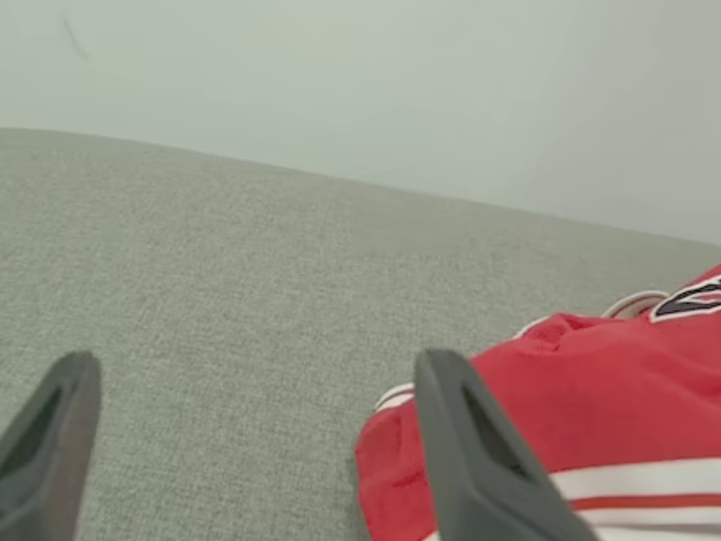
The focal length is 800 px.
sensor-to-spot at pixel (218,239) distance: 36.2cm
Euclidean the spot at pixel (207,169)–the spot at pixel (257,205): 5.8cm
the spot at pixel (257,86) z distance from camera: 61.7cm
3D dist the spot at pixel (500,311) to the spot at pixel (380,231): 8.4cm
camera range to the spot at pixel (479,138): 62.8cm
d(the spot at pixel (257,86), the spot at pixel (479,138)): 17.5cm
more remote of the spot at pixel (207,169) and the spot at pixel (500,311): the spot at pixel (207,169)
